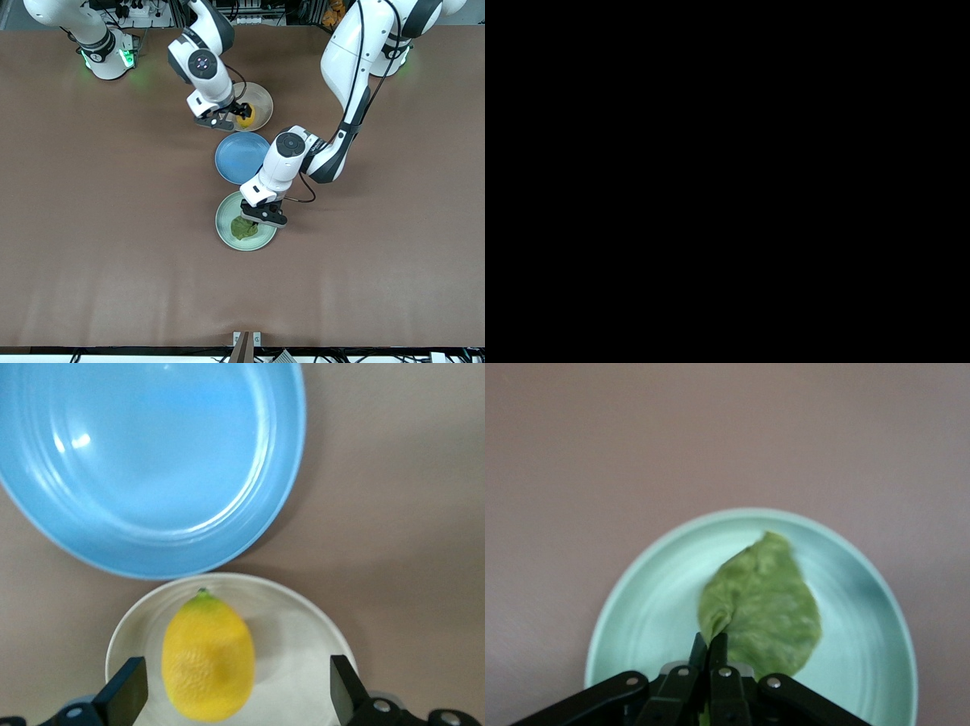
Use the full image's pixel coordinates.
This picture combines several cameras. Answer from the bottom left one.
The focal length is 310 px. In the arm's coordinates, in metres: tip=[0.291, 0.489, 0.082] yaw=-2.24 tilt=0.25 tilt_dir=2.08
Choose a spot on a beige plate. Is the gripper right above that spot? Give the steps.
Beige plate: at (303, 625)
Spot straight below the gripper: (252, 597)
Offset right in the picture ≈ 0.037 m
Offset up in the picture ≈ -0.022 m
Picture right, in the arm's axes = (cos(yaw), sin(yaw)) = (cos(-2.24), sin(-2.24)) = (-0.620, -0.784)
Picture up, in the arm's axes = (-sin(yaw), cos(yaw)) = (0.784, -0.620)
Move = offset right × picture right + offset up × picture up = 0.037 × (-0.620, -0.784) + (-0.022) × (0.784, -0.620) = (-0.040, -0.015) m
Goal = tip + move = (0.291, 0.489) + (-0.040, -0.015) = (0.251, 0.474) m
Length of the move = √((-0.040)² + (-0.015)²) = 0.043 m
Lined up (within 0.02 m)? 0.043 ≥ 0.02, so no
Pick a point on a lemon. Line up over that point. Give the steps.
Lemon: at (208, 658)
Spot straight below the gripper: (252, 597)
Offset right in the picture ≈ -0.025 m
Offset up in the picture ≈ -0.023 m
Picture right, in the arm's axes = (cos(yaw), sin(yaw)) = (cos(-2.24), sin(-2.24)) = (-0.620, -0.784)
Picture up, in the arm's axes = (-sin(yaw), cos(yaw)) = (0.784, -0.620)
Move = offset right × picture right + offset up × picture up = -0.025 × (-0.620, -0.784) + (-0.023) × (0.784, -0.620) = (-0.003, 0.034) m
Goal = tip + move = (0.291, 0.489) + (-0.003, 0.034) = (0.288, 0.523) m
Length of the move = √((-0.003)² + 0.034²) = 0.034 m
Already lined up (within 0.02 m)? 0.034 ≥ 0.02, so no
